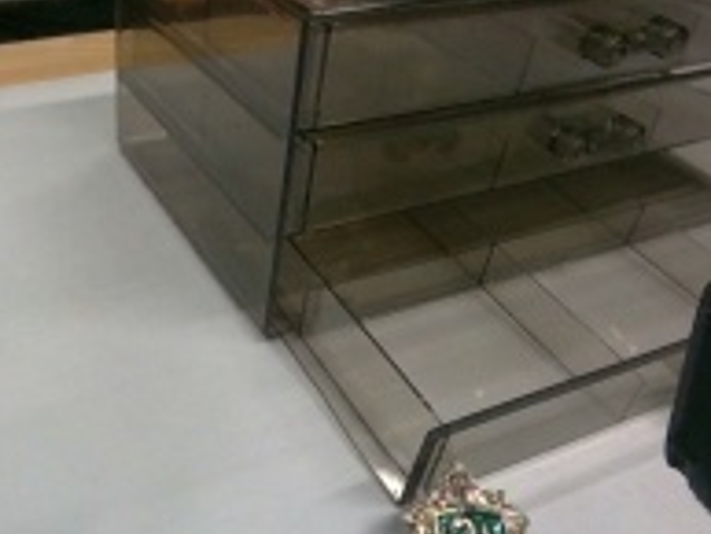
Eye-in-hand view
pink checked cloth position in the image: Pink checked cloth not found
